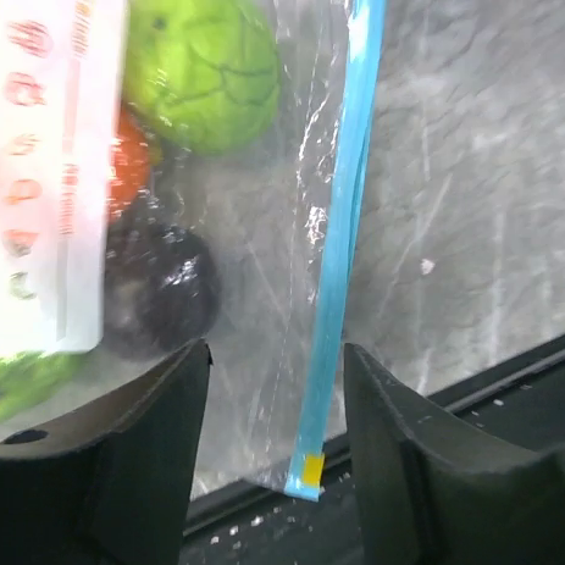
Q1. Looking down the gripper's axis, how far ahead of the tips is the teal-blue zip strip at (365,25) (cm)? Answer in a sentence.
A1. The axial distance from the jaws to the teal-blue zip strip at (365,25) is 13.4 centimetres.

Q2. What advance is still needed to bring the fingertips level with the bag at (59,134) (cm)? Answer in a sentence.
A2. Along where the gripper points, the separation between its tips and the bag at (59,134) is 6.1 centimetres.

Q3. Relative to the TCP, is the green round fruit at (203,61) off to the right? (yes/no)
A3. No

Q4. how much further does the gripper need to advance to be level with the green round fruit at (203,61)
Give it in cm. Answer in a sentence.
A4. To be level with the green round fruit at (203,61), the gripper must still advance 10.6 centimetres.

